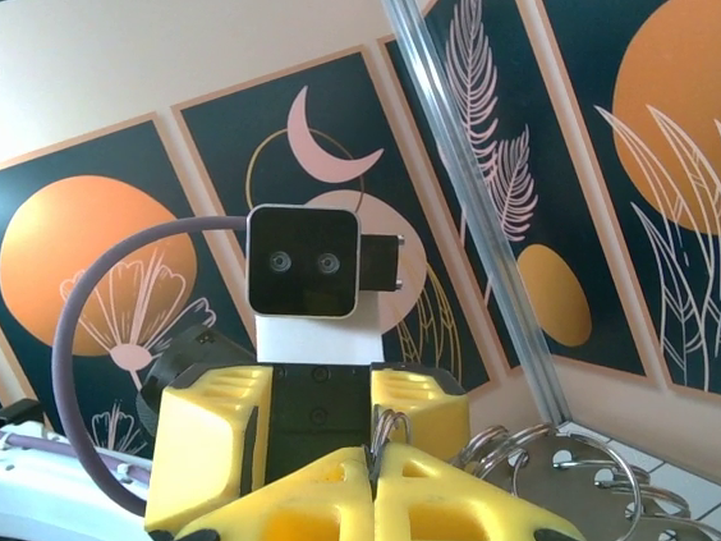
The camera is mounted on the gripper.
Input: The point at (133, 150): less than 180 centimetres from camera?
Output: Yes
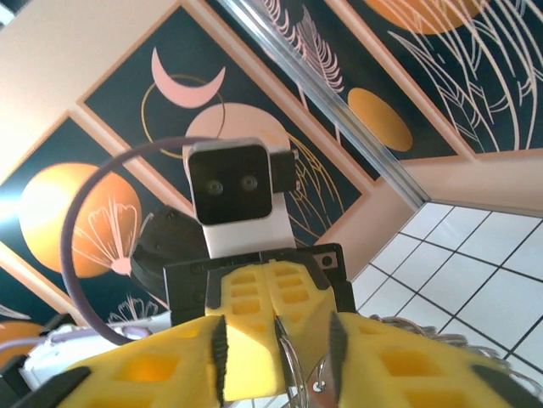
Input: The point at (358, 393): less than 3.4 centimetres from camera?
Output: No
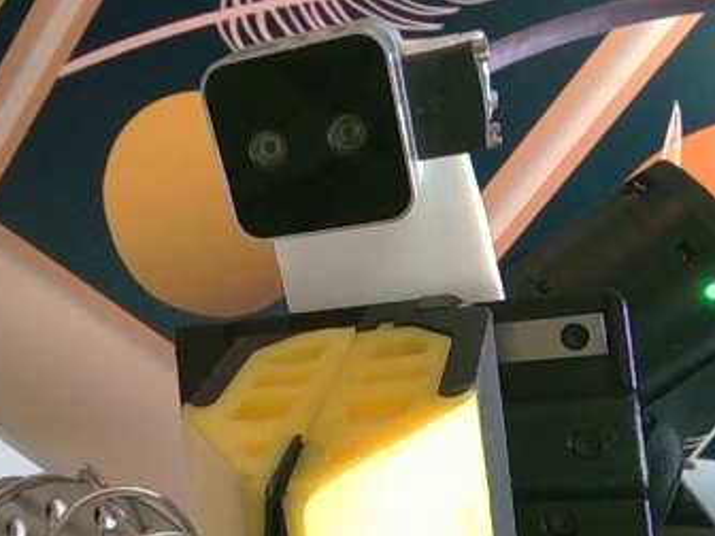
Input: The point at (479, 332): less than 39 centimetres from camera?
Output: Yes
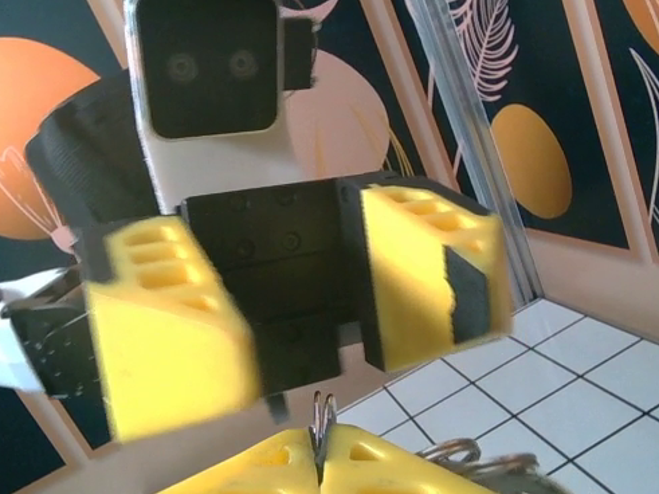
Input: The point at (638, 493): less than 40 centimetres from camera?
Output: No
